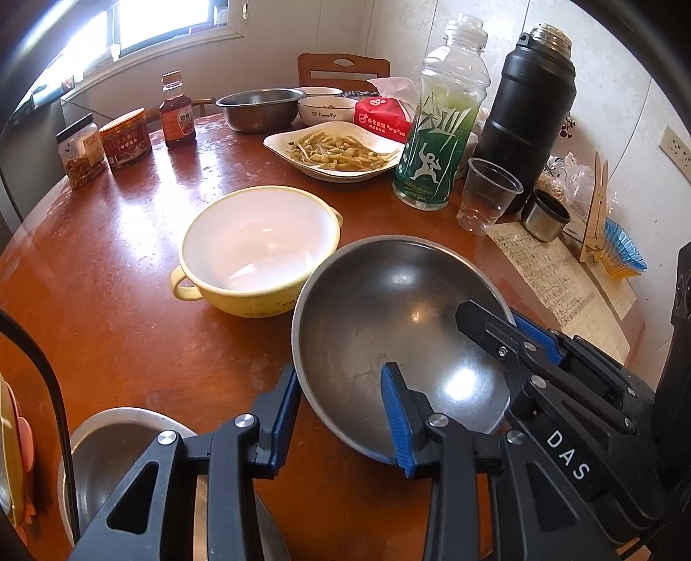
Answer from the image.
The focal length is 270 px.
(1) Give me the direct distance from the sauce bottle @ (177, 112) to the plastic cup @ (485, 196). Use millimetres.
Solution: approx. 483 millimeters
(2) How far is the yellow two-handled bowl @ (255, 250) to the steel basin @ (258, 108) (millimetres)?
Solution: approx. 313 millimeters
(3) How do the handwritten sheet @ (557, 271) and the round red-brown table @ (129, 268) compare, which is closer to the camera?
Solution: the round red-brown table
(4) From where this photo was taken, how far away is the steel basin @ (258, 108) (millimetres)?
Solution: approx. 333 millimeters
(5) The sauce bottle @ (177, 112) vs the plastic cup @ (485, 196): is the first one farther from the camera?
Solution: yes
